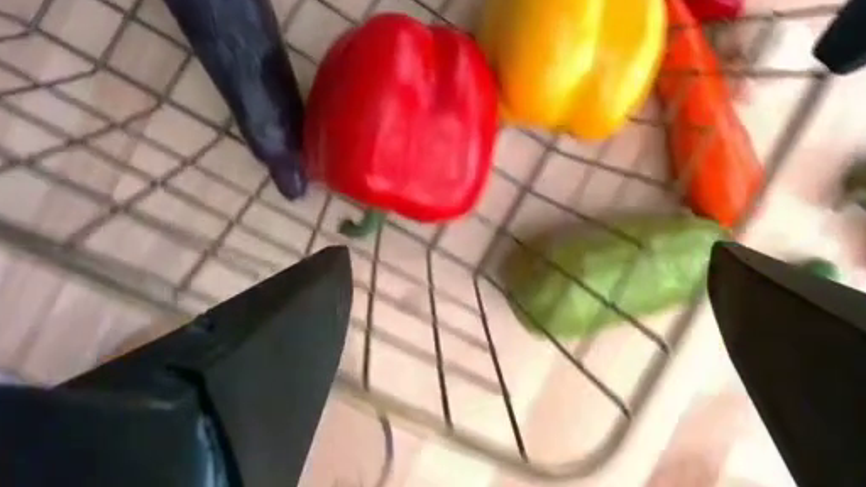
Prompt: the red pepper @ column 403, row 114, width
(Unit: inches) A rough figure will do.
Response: 3 in

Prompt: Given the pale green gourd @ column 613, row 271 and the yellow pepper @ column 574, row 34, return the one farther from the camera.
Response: the pale green gourd

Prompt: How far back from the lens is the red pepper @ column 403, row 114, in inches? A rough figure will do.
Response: 8 in

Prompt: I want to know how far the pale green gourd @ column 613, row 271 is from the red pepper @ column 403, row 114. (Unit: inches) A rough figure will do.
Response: 5 in

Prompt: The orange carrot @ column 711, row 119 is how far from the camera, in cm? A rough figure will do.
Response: 28 cm

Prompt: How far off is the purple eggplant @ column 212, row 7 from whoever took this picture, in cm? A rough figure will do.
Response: 23 cm

